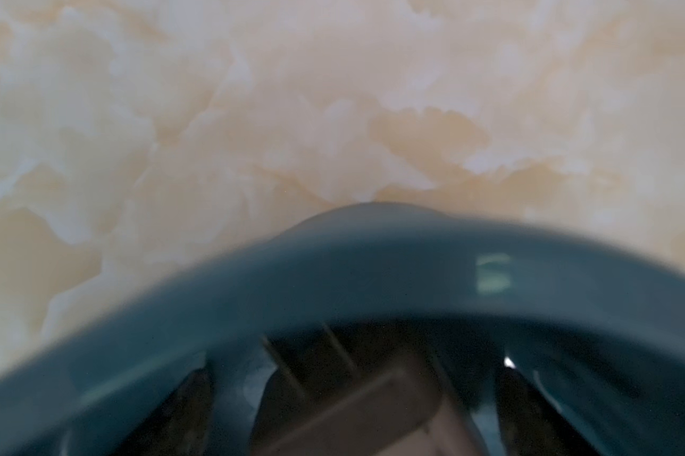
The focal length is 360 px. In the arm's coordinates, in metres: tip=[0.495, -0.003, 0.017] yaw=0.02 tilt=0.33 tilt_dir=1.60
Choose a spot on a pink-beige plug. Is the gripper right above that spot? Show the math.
Pink-beige plug: at (368, 438)
Going straight down, the gripper lands at: (358, 402)
Error right in the image ≈ 0.002 m
Error up in the image ≈ 0.011 m (measured parallel to the ground, though from here the point appears below the landing spot)
Image right, in the arm's axes = (cos(yaw), sin(yaw)) = (cos(0.02), sin(0.02)) = (1.000, 0.020)
Image up, in the arm's axes = (-sin(yaw), cos(yaw)) = (-0.020, 1.000)
Move = error right × image right + error up × image up = 0.002 × (1.000, 0.020) + 0.011 × (-0.020, 1.000) = (0.002, 0.011) m
New position = tip + move = (0.495, -0.003) + (0.002, 0.011) = (0.497, 0.008) m
Length of the move = √(0.002² + 0.011²) = 0.011 m
Lined up (within 0.02 m)? 0.011 < 0.02, so yes
